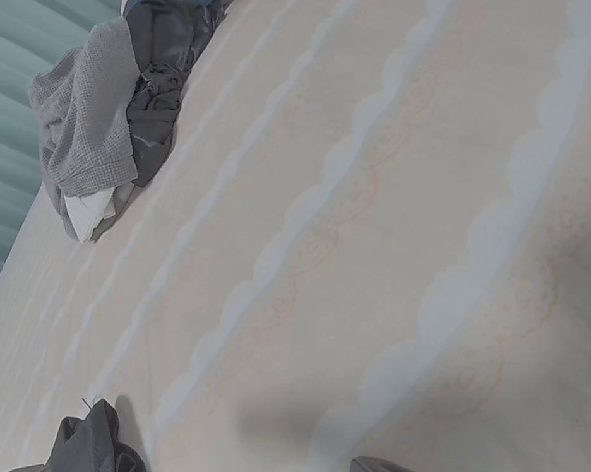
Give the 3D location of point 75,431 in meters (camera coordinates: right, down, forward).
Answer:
(-0.141, 0.129, 0.157)

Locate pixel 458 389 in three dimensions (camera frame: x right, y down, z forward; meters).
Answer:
(0.050, 0.041, 0.088)

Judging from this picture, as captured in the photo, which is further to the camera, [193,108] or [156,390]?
[193,108]

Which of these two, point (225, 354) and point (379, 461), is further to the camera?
point (225, 354)

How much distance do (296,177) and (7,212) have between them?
1658 millimetres

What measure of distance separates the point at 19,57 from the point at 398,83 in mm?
1545

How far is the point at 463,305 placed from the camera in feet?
0.327

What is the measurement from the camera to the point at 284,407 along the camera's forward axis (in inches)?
4.47

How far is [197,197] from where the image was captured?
0.713ft

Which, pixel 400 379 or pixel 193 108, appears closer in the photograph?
pixel 400 379

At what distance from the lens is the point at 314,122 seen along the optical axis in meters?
0.180

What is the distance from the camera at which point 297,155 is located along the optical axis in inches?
6.93

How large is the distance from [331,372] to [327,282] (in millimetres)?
35

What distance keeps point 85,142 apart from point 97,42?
0.117m

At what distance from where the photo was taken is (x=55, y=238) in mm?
455

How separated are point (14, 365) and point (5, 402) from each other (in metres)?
0.064

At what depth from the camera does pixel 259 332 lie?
138 mm

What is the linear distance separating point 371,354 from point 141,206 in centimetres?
23.7

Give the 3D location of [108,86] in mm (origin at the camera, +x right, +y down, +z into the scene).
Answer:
(-162, -148, 265)

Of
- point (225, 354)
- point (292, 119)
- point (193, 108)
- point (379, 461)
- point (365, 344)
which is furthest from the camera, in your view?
point (193, 108)

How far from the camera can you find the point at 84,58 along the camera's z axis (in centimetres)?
25.5

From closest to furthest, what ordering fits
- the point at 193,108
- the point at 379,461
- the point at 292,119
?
the point at 379,461
the point at 292,119
the point at 193,108

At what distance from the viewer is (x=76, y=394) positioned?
0.670ft
